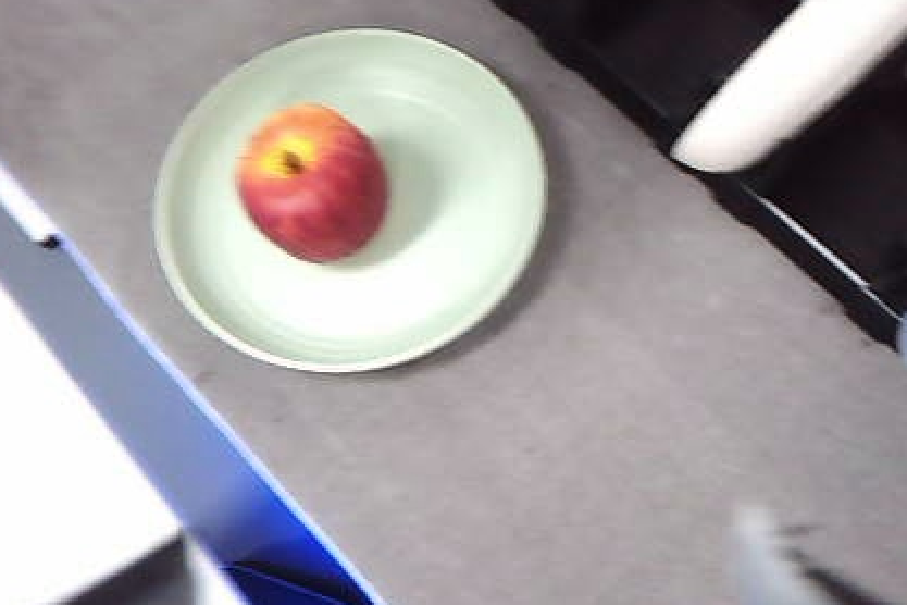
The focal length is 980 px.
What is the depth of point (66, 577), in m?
0.471
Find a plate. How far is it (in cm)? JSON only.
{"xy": [464, 177], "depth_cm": 52.7}
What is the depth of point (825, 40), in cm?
34.7
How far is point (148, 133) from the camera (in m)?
0.554
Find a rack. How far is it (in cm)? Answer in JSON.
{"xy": [725, 55], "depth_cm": 53.7}
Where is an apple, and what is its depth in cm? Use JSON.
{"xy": [314, 181], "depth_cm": 46.0}
